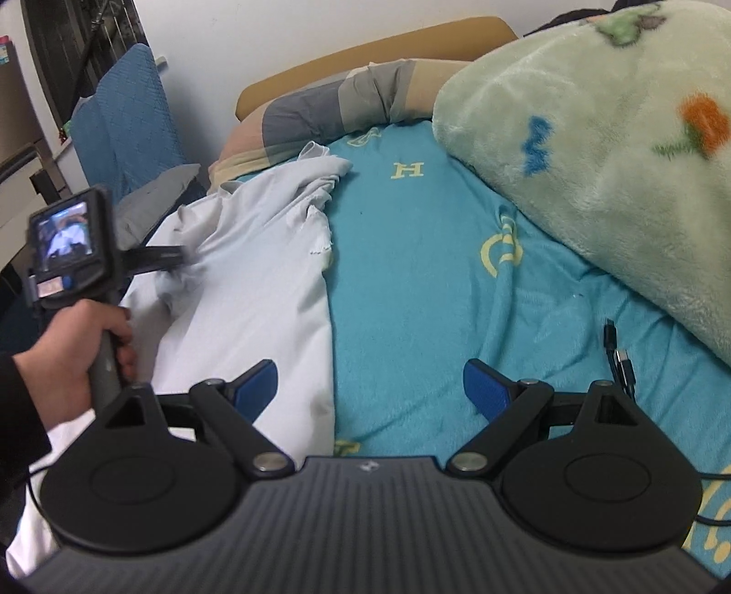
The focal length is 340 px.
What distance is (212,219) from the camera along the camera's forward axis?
378 millimetres

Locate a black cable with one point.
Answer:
(622,361)

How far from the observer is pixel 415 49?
0.727 meters

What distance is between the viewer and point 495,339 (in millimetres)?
186

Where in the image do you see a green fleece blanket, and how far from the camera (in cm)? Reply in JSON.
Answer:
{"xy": [594, 160], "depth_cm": 18.9}

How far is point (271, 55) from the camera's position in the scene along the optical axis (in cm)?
85.1

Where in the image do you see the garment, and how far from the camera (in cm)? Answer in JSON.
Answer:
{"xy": [256, 274], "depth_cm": 26.9}

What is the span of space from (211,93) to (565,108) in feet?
3.732

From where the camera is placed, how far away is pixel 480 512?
0.142 ft

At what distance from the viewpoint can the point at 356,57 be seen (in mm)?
768

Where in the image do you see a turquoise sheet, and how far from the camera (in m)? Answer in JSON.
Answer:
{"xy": [411, 274], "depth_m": 0.254}

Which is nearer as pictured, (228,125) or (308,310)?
(308,310)

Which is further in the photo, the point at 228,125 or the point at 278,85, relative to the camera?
the point at 228,125

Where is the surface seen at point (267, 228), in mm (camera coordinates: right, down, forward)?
(-103, -54, 324)

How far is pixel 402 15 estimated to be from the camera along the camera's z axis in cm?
75.0

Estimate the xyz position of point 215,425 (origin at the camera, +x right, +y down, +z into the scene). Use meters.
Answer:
(-0.034, 0.031, 0.065)

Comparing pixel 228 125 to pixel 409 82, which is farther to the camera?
pixel 228 125

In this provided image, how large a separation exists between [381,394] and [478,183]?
238 millimetres

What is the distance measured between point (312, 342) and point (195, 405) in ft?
0.449

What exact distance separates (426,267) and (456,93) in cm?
19.8

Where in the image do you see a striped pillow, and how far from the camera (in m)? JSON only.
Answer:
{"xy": [320, 114], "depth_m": 0.570}

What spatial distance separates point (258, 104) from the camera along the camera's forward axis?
81.4 cm
